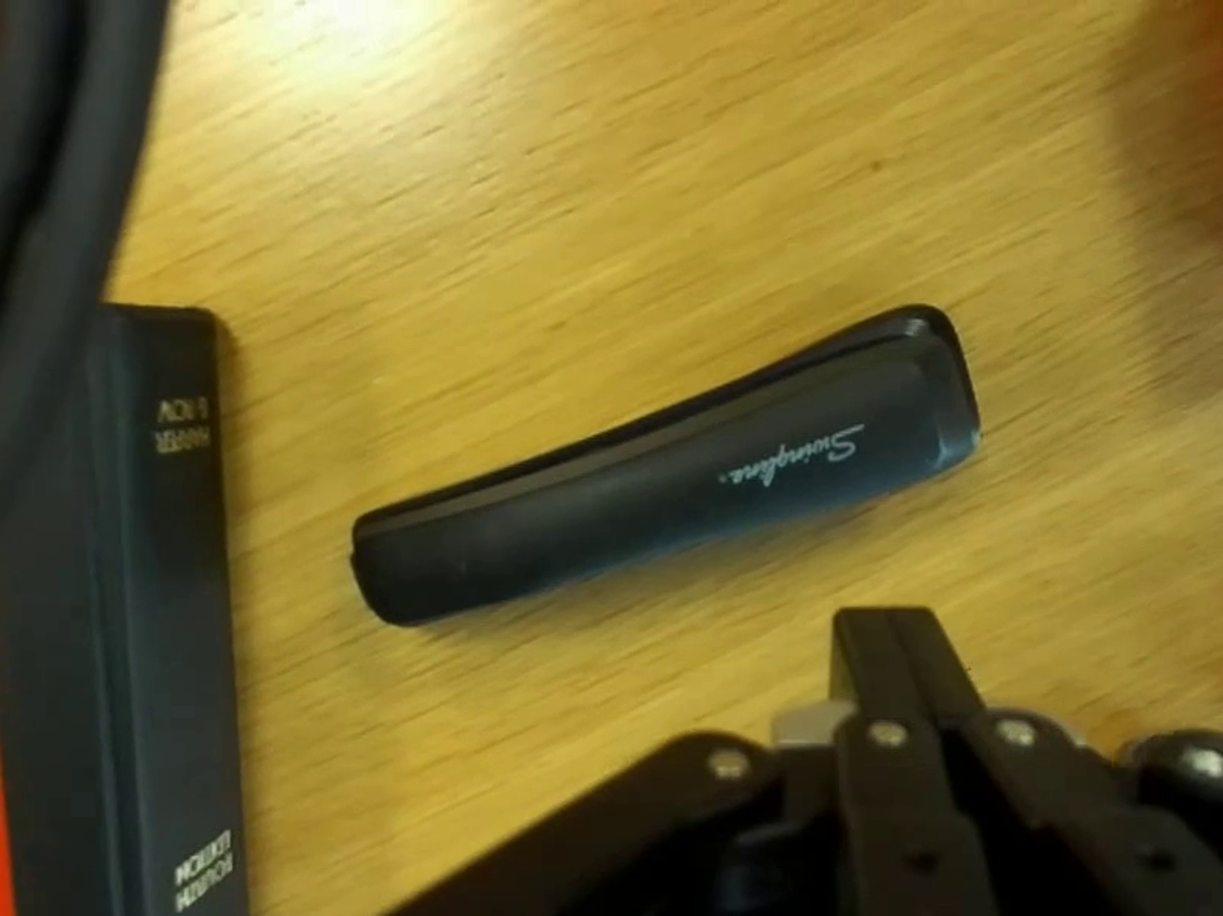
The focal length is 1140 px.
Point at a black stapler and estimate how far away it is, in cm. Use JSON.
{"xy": [668, 474], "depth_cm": 27.0}
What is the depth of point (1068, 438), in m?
0.319
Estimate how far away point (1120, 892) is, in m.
0.093
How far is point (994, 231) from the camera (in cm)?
30.7
